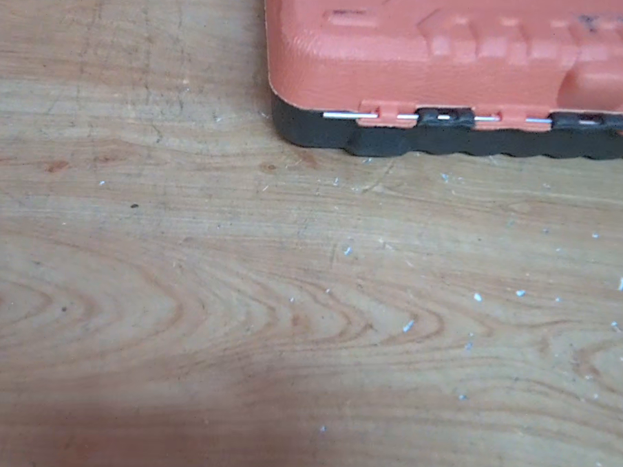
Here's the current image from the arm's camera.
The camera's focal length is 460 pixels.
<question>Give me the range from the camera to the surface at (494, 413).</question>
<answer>Roughly 16.9cm from the viewpoint.</answer>
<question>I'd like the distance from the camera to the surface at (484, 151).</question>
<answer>23.6cm.</answer>
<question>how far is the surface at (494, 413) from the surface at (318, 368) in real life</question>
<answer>About 6.1cm, straight-line.</answer>
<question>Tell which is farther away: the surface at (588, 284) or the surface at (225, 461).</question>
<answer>The surface at (588, 284), by depth.</answer>
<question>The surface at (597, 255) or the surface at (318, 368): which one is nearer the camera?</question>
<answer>Going with the surface at (318, 368).</answer>
